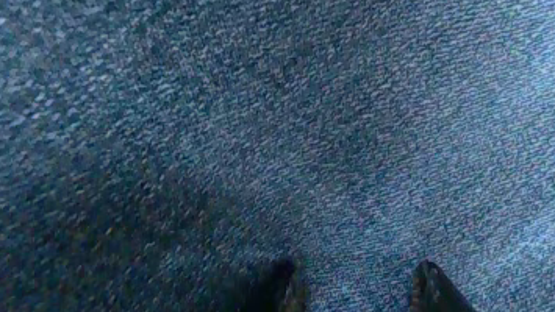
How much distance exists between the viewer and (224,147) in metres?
0.08

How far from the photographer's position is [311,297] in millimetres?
92

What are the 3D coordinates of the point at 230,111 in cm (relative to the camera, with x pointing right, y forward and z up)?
(-0.7, 8.2, 0.7)

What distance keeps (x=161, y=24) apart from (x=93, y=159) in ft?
0.07

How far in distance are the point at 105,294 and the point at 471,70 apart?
7.1 centimetres

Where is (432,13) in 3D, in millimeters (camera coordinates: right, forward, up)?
(26, 83, 24)

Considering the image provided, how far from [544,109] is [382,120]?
1.33 inches

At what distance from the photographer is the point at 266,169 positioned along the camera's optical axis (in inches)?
3.39

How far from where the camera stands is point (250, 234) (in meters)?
0.09

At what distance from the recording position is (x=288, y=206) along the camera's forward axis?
0.09 m

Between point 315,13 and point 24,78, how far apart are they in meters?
0.04

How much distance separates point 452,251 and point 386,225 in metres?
0.01

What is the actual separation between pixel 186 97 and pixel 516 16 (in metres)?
0.06

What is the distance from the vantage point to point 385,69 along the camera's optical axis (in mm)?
84

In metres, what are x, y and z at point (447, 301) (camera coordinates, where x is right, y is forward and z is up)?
(0.025, 0.074, -0.022)

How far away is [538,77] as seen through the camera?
89 millimetres

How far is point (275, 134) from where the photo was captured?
0.09m

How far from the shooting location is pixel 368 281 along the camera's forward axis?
93 mm
